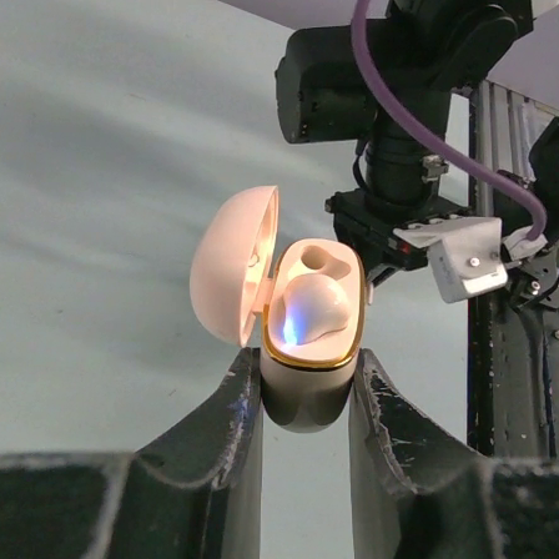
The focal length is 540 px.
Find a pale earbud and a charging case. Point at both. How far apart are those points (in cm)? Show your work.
Pale earbud: at (313, 295), depth ≈ 11.3 cm
Charging case: at (236, 282), depth ≈ 11.6 cm
Difference across the image ≈ 1.7 cm
Depth difference = 11.6 − 11.3 = 0.3 cm
Distance = √(difference across the image² + depth difference²) = √(1.7² + 0.3²) = 1.7 cm
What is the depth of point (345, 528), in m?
0.382
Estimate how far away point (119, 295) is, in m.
0.431
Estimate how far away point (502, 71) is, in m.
0.792
